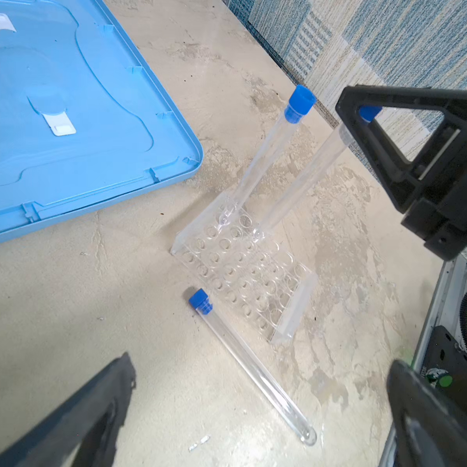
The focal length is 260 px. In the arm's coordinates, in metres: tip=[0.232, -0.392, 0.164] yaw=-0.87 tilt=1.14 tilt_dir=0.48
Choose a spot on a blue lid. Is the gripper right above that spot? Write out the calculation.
Blue lid: at (45, 129)
Spot straight below the gripper: (175, 404)
Gap right in the picture ≈ -0.160 m
Gap up in the picture ≈ 0.204 m
Picture right, in the arm's axes = (cos(yaw), sin(yaw)) = (cos(-0.87), sin(-0.87)) = (0.645, -0.764)
Picture up, in the arm's axes = (-sin(yaw), cos(yaw)) = (0.764, 0.645)
Move = gap right · picture right + gap up · picture up = -0.160 · (0.645, -0.764) + 0.204 · (0.764, 0.645) = (0.053, 0.254) m
Goal = tip + move = (0.232, -0.392) + (0.053, 0.254) = (0.285, -0.138) m
Length of the move = √(0.053² + 0.254²) = 0.259 m
Lined up (within 0.02 m)? 0.259 ≥ 0.02, so no
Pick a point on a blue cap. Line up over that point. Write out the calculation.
Blue cap: at (302, 101)
Spot straight below the gripper: (175, 404)
Gap right in the picture ≈ 0.025 m
Gap up in the picture ≈ 0.153 m
Picture right, in the arm's axes = (cos(yaw), sin(yaw)) = (cos(-0.87), sin(-0.87)) = (0.645, -0.764)
Picture up, in the arm's axes = (-sin(yaw), cos(yaw)) = (0.764, 0.645)
Move = gap right · picture right + gap up · picture up = 0.025 · (0.645, -0.764) + 0.153 · (0.764, 0.645) = (0.133, 0.080) m
Goal = tip + move = (0.232, -0.392) + (0.133, 0.080) = (0.365, -0.312) m
Length of the move = √(0.133² + 0.080²) = 0.155 m
Lined up already (within 0.02 m)? 0.155 ≥ 0.02, so no
